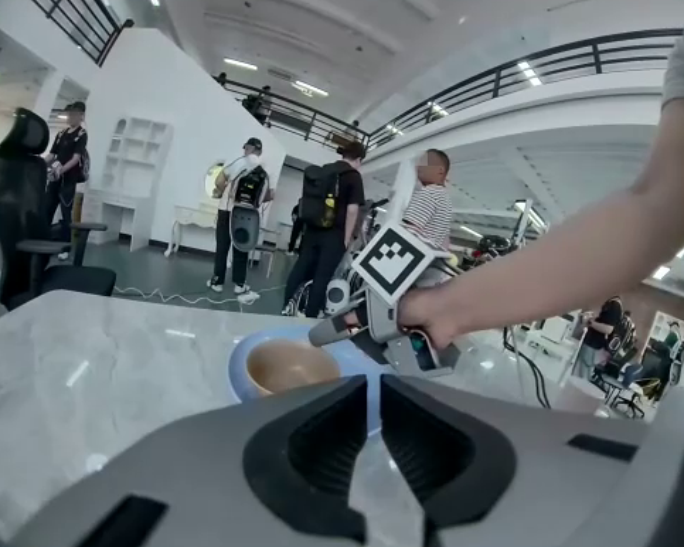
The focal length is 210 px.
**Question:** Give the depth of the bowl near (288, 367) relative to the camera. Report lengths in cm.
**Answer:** 30.0 cm

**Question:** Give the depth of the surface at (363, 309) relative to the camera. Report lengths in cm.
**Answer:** 23.3 cm

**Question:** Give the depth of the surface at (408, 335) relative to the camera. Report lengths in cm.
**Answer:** 20.2 cm

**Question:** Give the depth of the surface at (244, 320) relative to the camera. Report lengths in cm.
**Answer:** 43.9 cm

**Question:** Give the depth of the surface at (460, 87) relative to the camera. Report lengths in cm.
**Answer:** 228.9 cm

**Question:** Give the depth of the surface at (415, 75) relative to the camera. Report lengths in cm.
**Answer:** 363.7 cm

